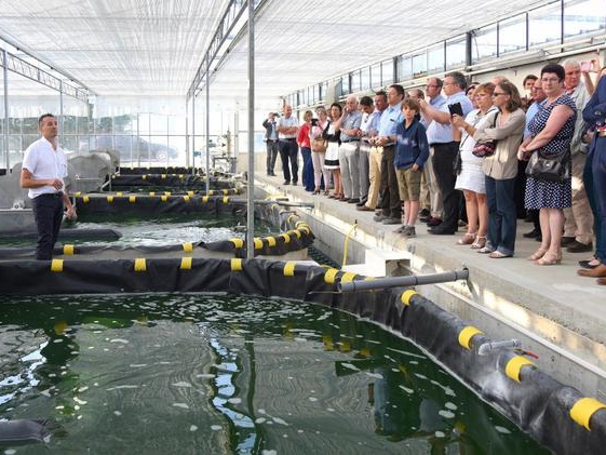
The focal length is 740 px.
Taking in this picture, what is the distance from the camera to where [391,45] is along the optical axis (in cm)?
1398

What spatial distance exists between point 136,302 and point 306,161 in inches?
288

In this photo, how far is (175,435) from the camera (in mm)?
3611

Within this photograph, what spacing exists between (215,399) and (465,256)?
2.50 m

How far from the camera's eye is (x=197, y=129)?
1402 inches

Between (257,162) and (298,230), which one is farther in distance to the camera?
(257,162)

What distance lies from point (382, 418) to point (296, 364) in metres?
0.99

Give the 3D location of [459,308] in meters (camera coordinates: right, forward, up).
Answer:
(1.13, 5.40, -0.59)

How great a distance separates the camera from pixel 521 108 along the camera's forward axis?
5753 millimetres

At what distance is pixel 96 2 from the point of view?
10405mm

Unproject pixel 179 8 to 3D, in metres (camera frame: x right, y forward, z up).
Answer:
(-1.85, 10.99, 3.29)

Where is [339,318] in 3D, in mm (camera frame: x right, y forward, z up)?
(296, 5997, -735)

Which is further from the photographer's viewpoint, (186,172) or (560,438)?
(186,172)

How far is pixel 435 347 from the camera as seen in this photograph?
189 inches

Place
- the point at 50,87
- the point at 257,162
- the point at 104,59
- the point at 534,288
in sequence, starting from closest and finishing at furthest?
the point at 534,288 → the point at 104,59 → the point at 50,87 → the point at 257,162

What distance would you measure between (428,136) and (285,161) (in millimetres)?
8182

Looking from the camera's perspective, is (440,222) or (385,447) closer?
(385,447)

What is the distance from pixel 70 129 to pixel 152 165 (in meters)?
3.86

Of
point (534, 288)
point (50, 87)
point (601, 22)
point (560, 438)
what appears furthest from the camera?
point (50, 87)

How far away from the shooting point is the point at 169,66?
19.2 metres

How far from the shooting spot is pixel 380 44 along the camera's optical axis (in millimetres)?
13920

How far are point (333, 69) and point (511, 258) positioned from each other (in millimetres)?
13897

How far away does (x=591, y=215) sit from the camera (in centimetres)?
644
